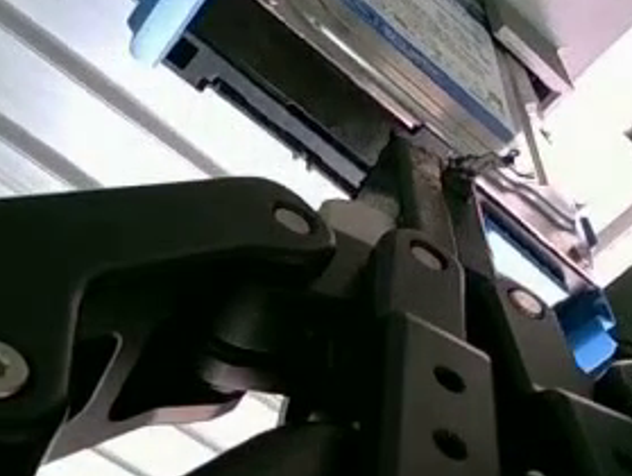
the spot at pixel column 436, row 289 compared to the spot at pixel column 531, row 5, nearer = The spot at pixel column 436, row 289
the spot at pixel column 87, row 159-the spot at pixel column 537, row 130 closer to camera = The spot at pixel column 537, row 130
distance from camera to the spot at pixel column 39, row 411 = 73 mm
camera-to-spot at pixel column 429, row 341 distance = 97 mm
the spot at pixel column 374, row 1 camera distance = 208 mm
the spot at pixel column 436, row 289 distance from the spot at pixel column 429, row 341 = 17 mm
